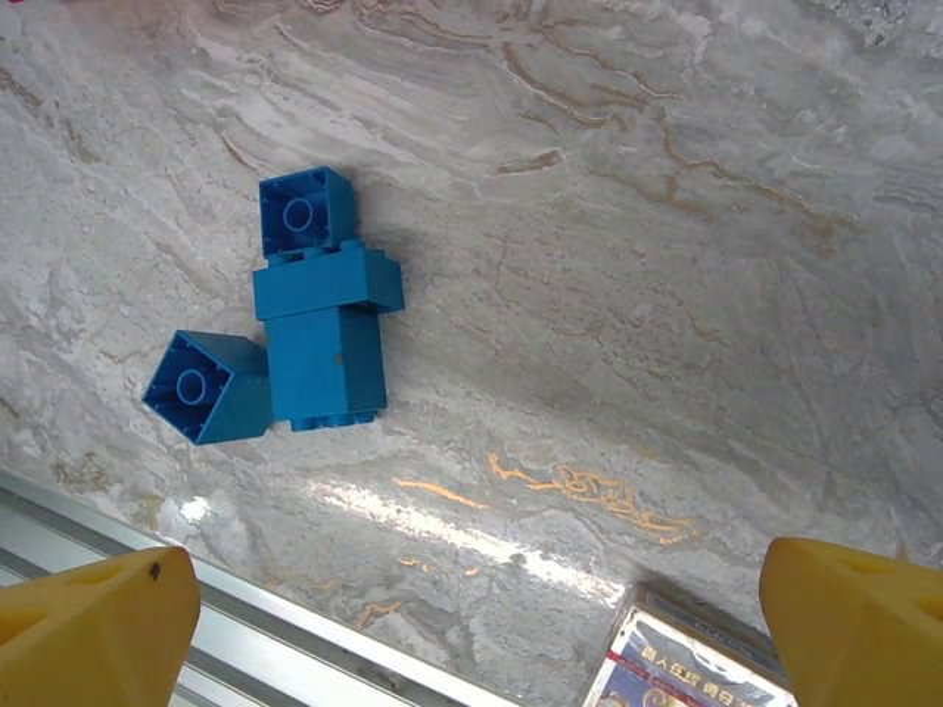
> Which is nearer the gripper, the blue lego seen at column 358, row 276 or the blue brick seen at column 211, row 389?
(A) the blue brick (B) the blue lego
(B) the blue lego
